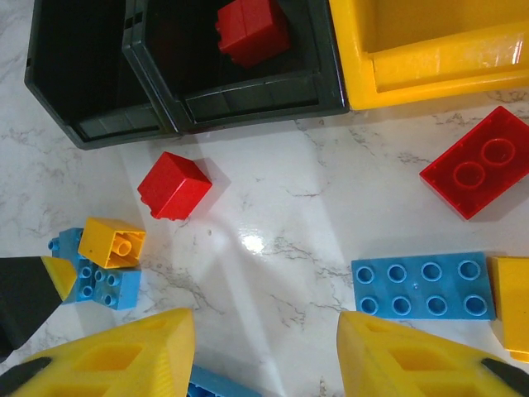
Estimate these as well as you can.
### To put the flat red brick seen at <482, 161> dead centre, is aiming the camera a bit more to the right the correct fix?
Yes

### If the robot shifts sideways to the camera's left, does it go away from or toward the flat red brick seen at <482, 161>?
Away from

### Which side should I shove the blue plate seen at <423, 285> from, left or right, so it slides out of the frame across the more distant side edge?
Right

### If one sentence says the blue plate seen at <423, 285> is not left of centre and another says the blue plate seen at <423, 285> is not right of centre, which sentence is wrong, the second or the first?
The second

